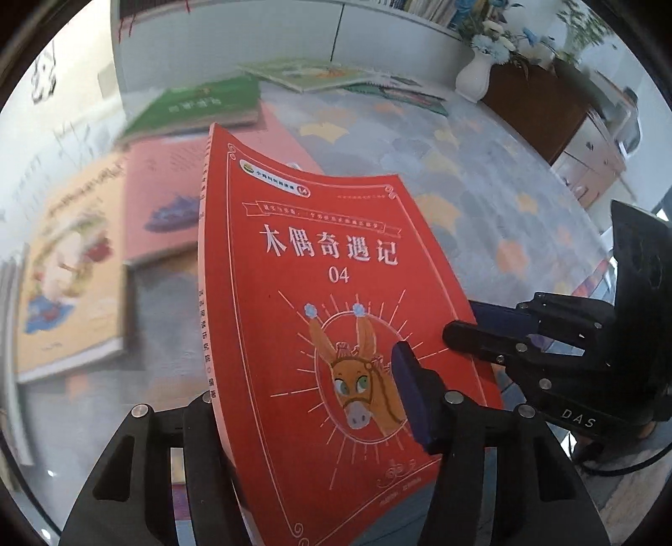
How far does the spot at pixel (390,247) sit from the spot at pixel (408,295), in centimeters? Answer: About 4cm, straight-line.
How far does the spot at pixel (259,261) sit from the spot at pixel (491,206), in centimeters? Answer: About 25cm, straight-line.
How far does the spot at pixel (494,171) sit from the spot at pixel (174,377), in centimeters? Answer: About 41cm, straight-line.
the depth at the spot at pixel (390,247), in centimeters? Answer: 17cm from the camera.
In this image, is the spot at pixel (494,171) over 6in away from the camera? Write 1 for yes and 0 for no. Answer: 1
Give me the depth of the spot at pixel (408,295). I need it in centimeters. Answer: I'd estimate 15cm.
